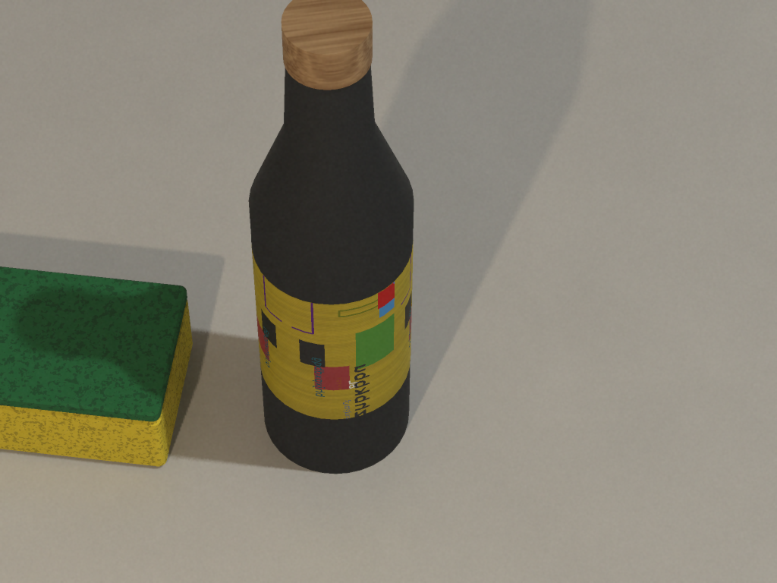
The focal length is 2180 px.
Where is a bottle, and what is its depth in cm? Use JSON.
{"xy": [332, 253], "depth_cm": 77.2}
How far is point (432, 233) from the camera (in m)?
0.960
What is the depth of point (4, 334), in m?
0.877
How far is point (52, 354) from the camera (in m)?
0.871
